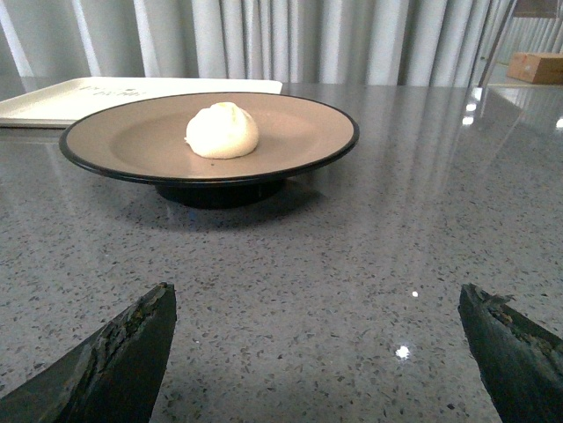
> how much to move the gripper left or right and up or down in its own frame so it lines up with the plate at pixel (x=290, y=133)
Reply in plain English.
It's 0.1 cm to the left and 2.7 cm down in the gripper's frame.
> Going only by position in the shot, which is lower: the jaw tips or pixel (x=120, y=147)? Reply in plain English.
The jaw tips are lower in the shot.
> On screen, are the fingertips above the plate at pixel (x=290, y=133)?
No.
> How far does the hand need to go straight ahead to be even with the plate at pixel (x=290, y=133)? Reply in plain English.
Around 24.3 cm to go.
